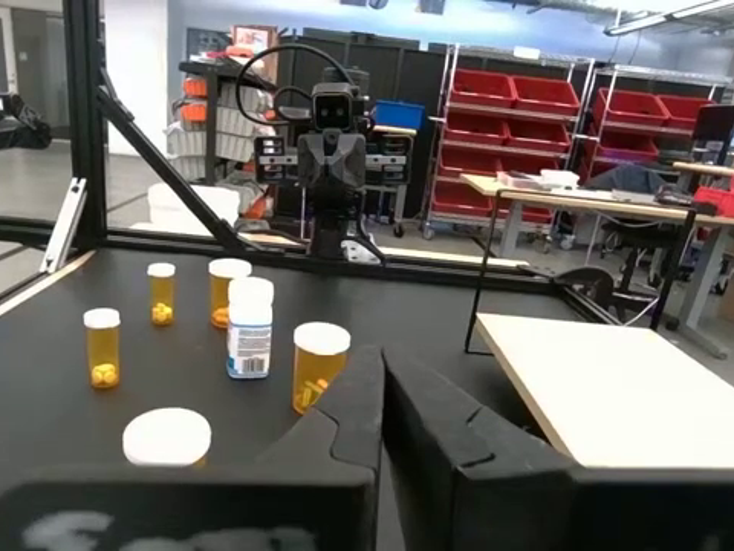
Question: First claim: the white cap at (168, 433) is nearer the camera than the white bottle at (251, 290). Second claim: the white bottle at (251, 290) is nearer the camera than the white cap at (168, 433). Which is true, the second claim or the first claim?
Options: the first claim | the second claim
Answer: the first claim

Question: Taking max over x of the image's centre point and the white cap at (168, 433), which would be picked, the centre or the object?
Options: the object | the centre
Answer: the centre

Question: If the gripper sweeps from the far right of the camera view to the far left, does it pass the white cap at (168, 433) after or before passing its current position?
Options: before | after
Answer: after

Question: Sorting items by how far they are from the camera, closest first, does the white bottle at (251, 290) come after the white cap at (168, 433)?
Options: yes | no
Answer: yes

